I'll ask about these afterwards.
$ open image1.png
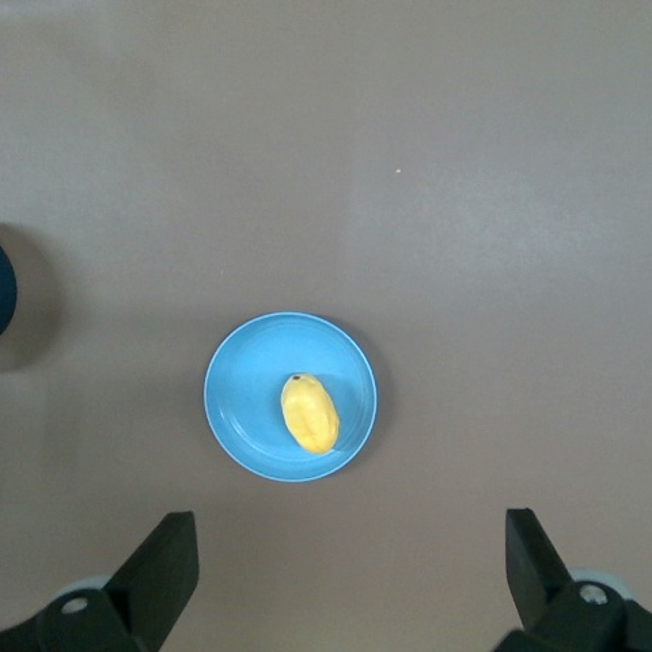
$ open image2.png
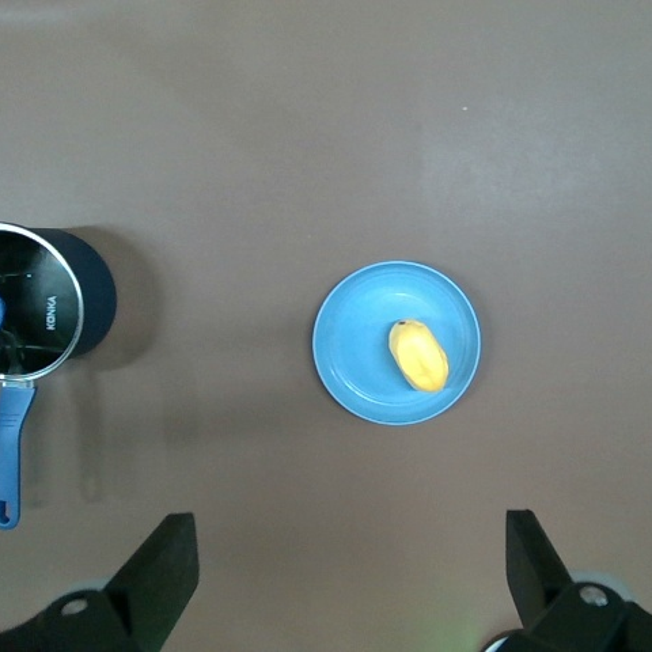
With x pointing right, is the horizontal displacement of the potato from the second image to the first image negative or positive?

negative

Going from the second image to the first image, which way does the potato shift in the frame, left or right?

left

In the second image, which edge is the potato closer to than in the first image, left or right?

right

